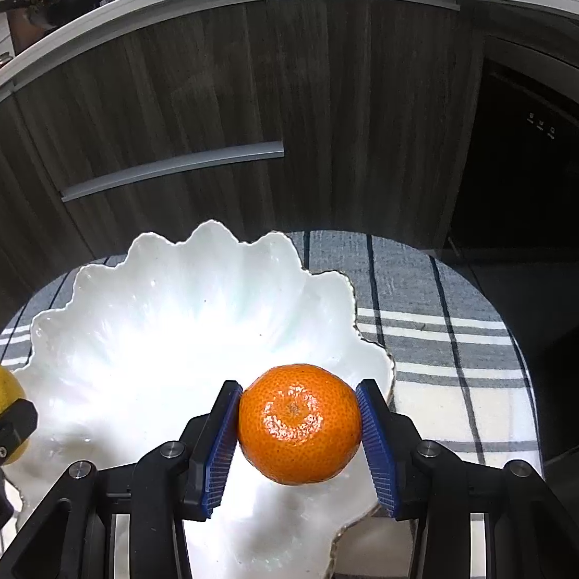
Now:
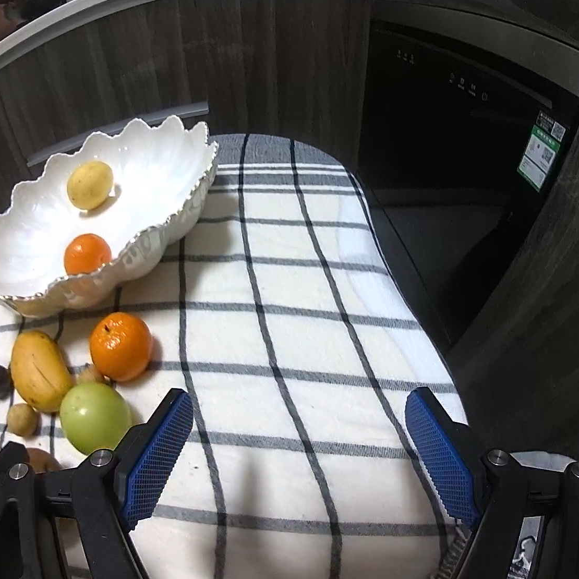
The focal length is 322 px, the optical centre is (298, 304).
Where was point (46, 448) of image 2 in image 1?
out of view
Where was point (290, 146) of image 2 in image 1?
[435, 276]
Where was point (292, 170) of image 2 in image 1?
[449, 334]
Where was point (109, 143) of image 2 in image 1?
[169, 256]
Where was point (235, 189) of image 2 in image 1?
hidden
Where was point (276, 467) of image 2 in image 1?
out of view
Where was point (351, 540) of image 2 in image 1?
out of view
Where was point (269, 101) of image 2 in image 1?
[357, 144]
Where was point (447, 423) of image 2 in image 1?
on the gripper
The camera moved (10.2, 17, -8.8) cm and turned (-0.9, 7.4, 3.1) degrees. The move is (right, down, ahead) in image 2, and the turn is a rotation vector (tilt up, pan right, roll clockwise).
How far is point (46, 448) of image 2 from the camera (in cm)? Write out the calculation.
Same point in image 1: out of view, so can't triangulate
Estimated depth ≈ 16.1 cm
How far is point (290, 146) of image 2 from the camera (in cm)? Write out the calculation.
Same point in image 1: (435, 276)
Lens distortion: too large to triangulate
Estimated depth ≈ 39.0 cm
